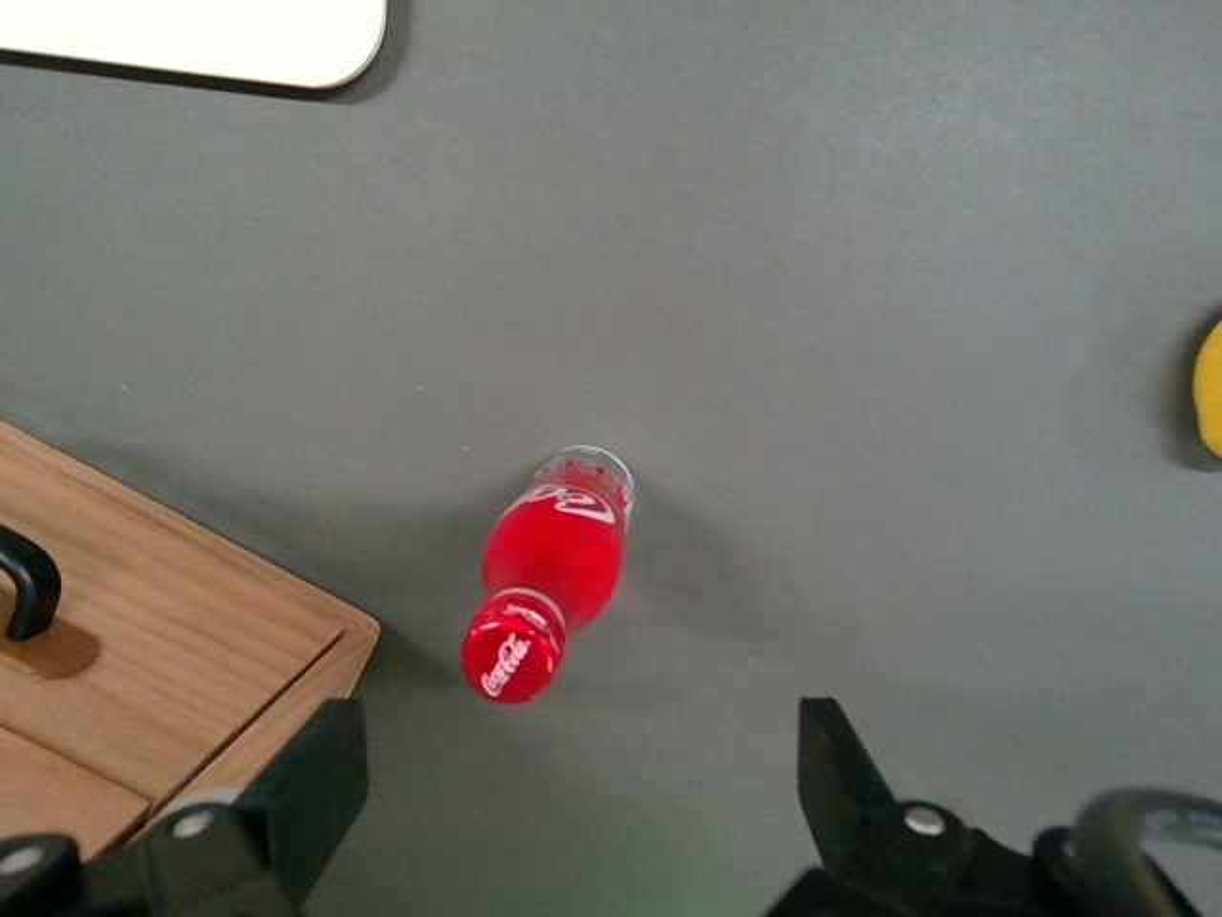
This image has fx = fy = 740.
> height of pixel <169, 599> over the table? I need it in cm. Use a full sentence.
Relative to the table, the height of pixel <169, 599> is 8.0 cm.
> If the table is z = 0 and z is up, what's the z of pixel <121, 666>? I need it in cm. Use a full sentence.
Measured up from the table, pixel <121, 666> is at 12.9 cm.
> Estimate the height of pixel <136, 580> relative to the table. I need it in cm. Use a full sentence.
Pixel <136, 580> is 7.7 cm above the table.
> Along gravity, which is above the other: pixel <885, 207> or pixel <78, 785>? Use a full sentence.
Of pixel <885, 207> and pixel <78, 785>, pixel <78, 785> is higher.
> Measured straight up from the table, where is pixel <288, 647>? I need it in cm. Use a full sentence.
Relative to the table, the height of pixel <288, 647> is 7.0 cm.
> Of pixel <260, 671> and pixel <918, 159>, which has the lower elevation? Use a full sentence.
Of pixel <260, 671> and pixel <918, 159>, pixel <918, 159> is lower.
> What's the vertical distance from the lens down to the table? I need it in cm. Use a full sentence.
The lens's height over the table is 37.7 cm.
